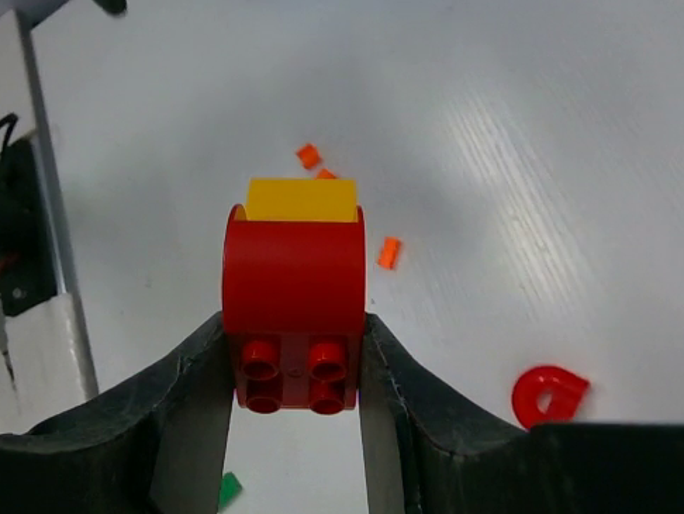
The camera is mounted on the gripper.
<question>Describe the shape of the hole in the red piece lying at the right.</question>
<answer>The hole looks roughly round.</answer>
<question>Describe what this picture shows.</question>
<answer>A gripper holds a red, rounded toy brick with a yellow block behind it above a pale surface, where small orange pieces, a green piece and another red piece lie.</answer>
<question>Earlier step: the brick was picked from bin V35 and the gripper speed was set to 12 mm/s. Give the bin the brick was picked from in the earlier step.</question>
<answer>Bin V35</answer>
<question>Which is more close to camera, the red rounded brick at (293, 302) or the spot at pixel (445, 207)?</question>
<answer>It's the red rounded brick at (293, 302).</answer>
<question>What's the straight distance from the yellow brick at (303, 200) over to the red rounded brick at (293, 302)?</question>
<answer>It's about 4.1 centimetres.</answer>
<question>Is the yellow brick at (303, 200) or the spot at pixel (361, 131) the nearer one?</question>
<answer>The yellow brick at (303, 200) is closer to the camera.</answer>
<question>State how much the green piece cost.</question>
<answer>The photo can't show what the green piece cost.</answer>
